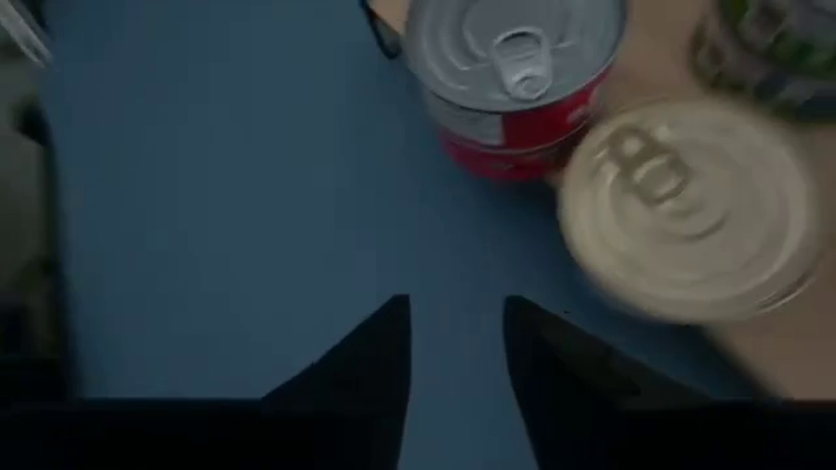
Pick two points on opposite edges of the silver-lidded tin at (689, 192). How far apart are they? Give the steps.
Actual size ≈ 7.8 cm
Opposite edges: (686, 102), (694, 323)
Apparent size = sqrt((694 - 686)^2 + (323 - 102)^2) = 221 px
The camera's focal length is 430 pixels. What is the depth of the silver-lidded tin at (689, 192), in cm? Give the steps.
Distance = focal length * actual size / apparent size = 430 * 7.8 / 221 = 15.2 cm
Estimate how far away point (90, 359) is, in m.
0.278
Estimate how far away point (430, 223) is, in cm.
25.2
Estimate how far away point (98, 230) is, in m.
0.307
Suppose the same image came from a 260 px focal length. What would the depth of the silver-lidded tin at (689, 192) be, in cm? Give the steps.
Distance = focal length * actual size / apparent size = 260 * 7.8 / 221 = 9.2 cm
